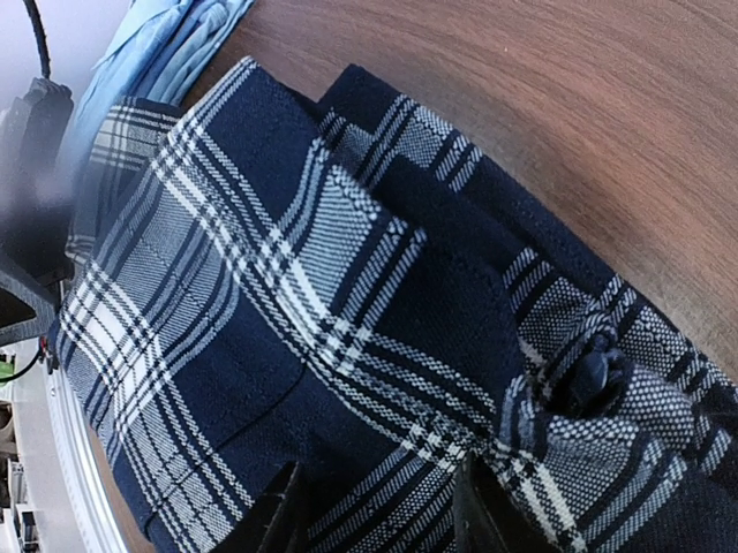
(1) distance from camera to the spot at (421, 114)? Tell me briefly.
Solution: About 4.7 inches from the camera.
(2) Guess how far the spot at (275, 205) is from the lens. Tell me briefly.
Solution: Looks like 4.3 inches.
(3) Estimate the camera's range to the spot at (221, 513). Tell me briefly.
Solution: Maybe 4.0 inches.
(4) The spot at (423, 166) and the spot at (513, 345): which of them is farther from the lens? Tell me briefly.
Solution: Farther: the spot at (423, 166)
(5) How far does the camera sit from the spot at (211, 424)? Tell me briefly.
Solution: Roughly 4.5 inches from the viewpoint.
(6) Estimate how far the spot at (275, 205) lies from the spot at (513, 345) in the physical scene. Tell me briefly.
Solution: Looks like 3.0 inches.
